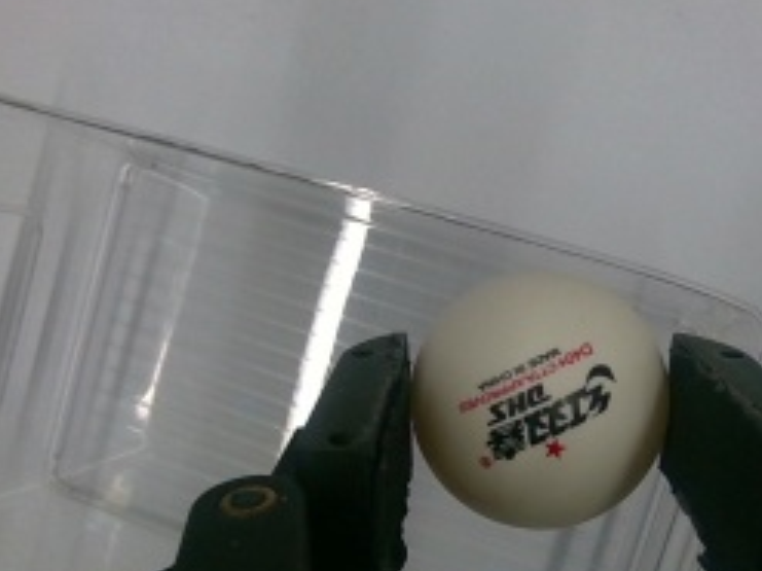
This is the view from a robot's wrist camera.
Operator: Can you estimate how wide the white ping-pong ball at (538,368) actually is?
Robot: 3.3 cm.
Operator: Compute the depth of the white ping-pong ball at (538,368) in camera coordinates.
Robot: 8.0 cm.
